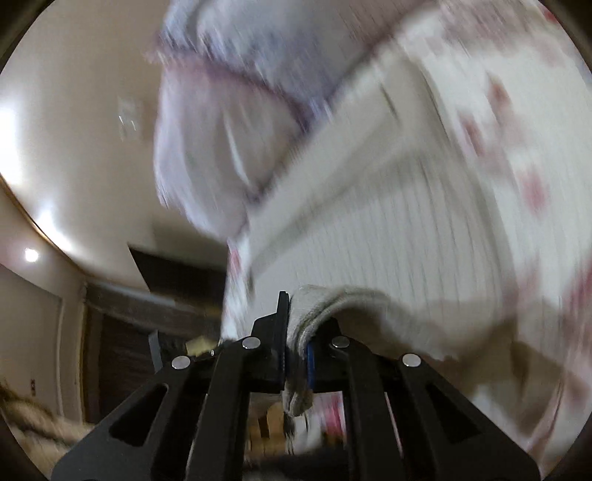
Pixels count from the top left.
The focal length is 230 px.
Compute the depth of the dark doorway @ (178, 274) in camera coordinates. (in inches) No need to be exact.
44

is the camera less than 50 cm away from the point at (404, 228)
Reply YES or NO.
YES

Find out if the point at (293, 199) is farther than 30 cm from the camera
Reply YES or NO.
YES

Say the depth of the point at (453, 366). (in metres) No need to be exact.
0.12

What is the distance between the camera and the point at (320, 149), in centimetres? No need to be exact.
35

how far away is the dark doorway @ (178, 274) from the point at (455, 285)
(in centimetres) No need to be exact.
126

